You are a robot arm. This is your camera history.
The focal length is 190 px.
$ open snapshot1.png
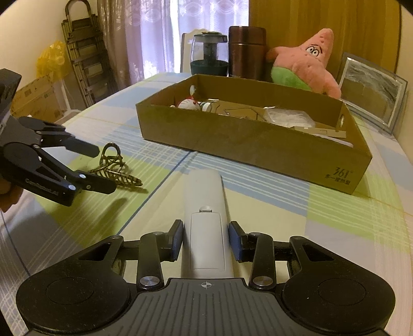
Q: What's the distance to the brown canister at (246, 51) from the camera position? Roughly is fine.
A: 434mm
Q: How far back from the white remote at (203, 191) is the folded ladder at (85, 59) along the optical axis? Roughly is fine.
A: 1301mm
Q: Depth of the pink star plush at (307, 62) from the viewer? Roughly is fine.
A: 366mm
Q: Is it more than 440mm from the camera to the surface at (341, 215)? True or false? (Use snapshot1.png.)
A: false
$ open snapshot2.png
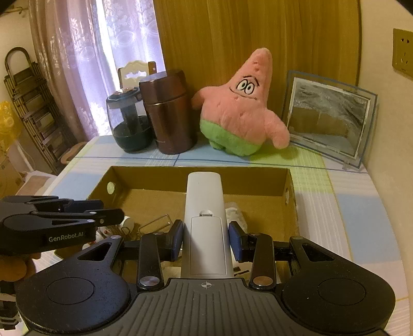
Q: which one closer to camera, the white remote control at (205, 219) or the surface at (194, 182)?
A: the white remote control at (205, 219)
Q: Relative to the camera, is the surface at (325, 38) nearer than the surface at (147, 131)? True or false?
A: true
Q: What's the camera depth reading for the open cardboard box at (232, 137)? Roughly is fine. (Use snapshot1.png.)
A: 233mm
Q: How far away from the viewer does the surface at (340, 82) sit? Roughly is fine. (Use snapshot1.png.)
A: 407mm
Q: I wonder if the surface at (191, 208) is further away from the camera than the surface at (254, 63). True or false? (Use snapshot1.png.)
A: false
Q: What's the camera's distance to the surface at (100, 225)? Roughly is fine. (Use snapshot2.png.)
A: 172mm
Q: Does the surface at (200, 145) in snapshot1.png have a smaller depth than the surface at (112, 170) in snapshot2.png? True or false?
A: true
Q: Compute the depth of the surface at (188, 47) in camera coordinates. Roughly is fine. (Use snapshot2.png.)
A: 383mm
